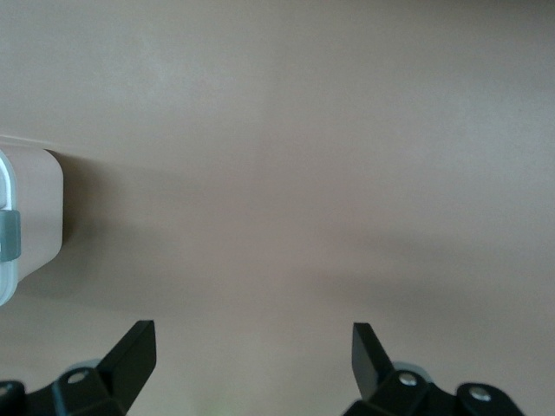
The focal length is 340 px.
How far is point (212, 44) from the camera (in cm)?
50.0
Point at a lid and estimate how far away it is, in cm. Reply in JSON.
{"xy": [10, 221], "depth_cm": 40.4}
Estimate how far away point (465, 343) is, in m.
0.585
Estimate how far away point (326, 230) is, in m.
0.552
